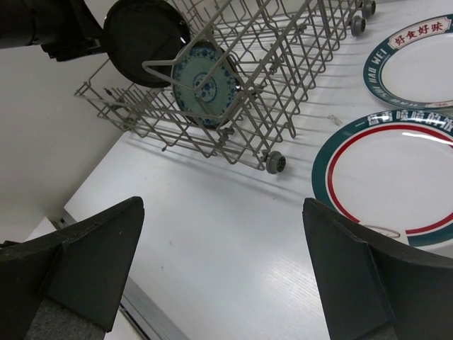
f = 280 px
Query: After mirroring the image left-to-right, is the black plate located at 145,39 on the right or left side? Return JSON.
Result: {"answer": "right"}
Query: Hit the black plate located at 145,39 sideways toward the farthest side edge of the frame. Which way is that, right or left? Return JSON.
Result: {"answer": "right"}
